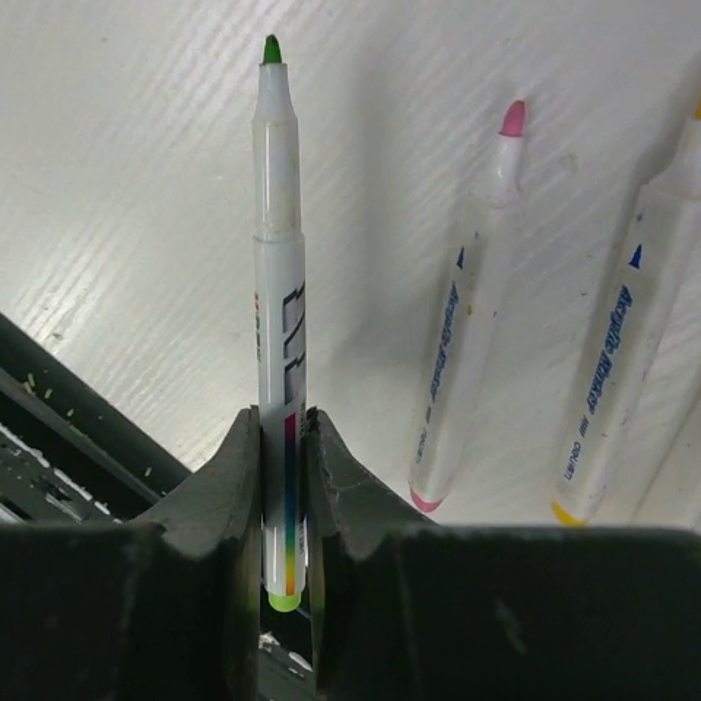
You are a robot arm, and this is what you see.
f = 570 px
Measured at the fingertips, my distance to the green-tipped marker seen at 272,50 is 0.086 m.
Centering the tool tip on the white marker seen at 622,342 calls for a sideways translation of 0.074 m to the right.
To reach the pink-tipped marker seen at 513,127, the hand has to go right.
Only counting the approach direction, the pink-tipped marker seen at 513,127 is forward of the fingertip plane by 0.024 m.
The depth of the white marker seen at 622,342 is 0.125 m.
